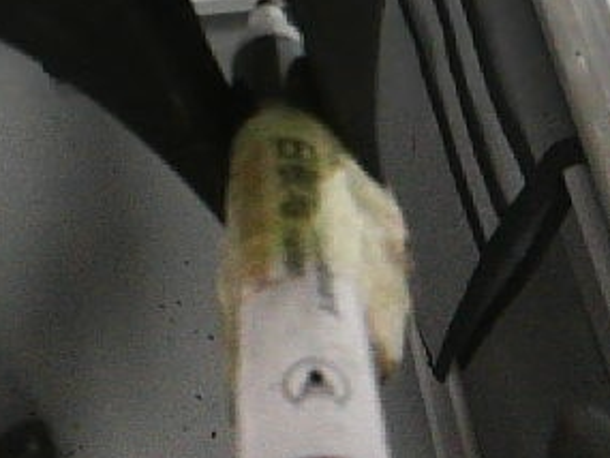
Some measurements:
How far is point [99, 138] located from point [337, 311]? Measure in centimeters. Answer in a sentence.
Point [99, 138] and point [337, 311] are 115.3 centimeters apart.

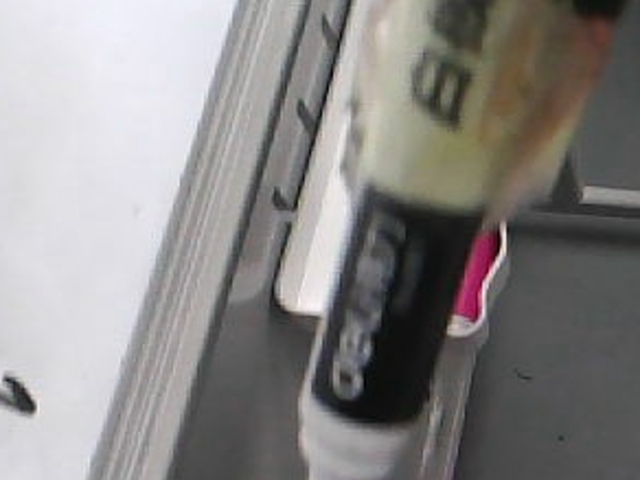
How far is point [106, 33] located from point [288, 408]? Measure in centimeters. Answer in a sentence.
Point [106, 33] and point [288, 408] are 20.8 centimeters apart.

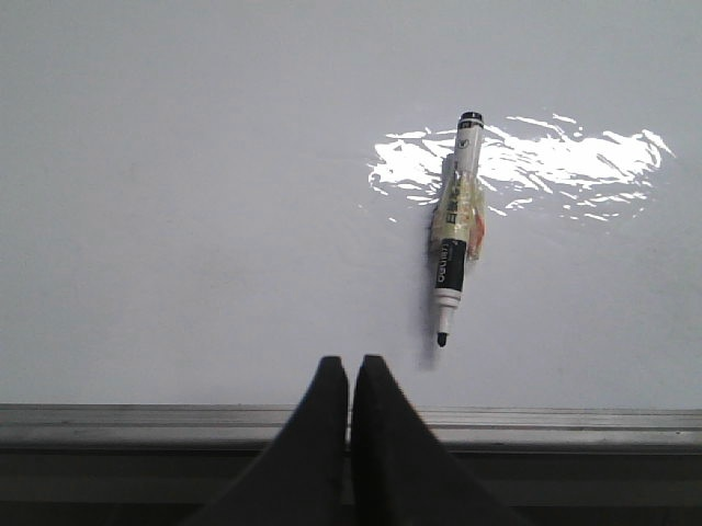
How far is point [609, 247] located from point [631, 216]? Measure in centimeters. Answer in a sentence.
Point [609, 247] and point [631, 216] are 2.6 centimeters apart.

